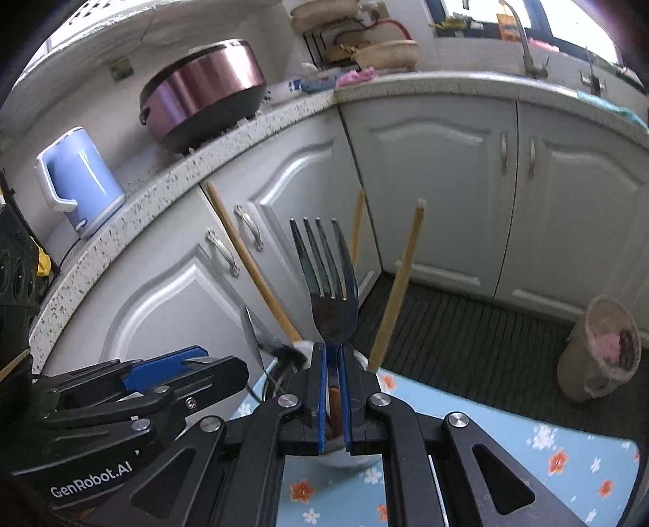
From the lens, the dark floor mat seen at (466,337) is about 0.766 metres away.
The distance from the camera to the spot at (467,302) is 0.850 metres.
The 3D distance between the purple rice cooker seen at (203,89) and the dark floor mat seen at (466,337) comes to 1.018 metres.
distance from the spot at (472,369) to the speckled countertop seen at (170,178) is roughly 0.912 metres
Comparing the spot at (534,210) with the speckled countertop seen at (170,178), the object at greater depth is the spot at (534,210).
